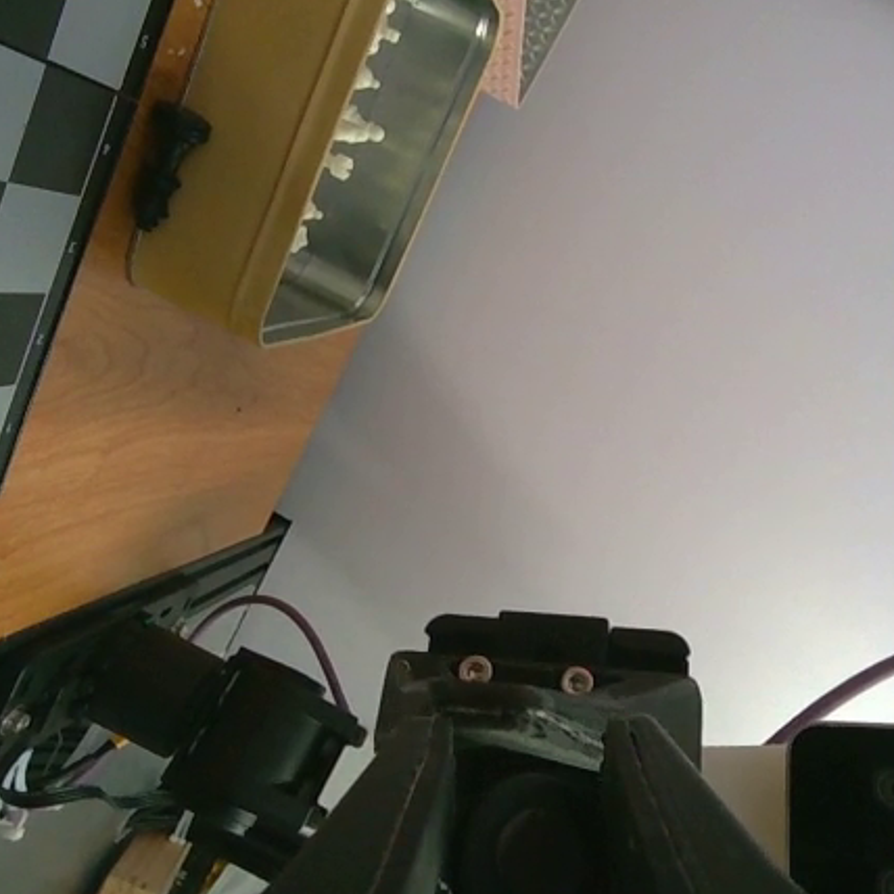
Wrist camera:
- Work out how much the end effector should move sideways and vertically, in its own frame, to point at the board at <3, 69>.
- 12.6 cm to the left / 7.6 cm up
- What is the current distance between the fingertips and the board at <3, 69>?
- About 20.5 cm
